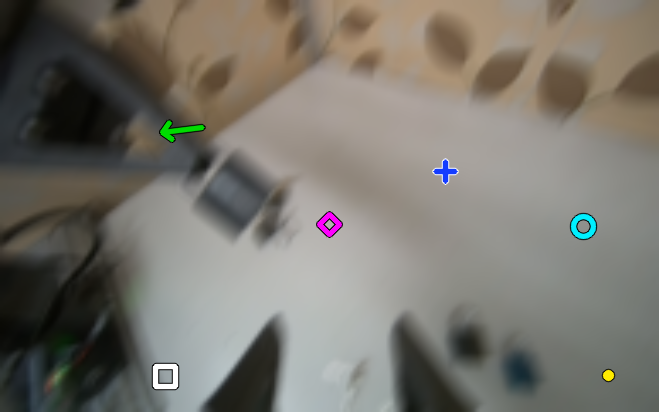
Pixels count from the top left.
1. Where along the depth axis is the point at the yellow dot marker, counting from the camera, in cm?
22.5
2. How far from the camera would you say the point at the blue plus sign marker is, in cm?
40.3
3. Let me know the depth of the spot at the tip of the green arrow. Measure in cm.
11.1
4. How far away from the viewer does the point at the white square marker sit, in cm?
30.0
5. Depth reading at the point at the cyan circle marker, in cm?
30.8
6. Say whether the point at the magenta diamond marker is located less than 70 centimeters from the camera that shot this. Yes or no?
yes
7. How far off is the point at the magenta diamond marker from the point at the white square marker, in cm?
28.8
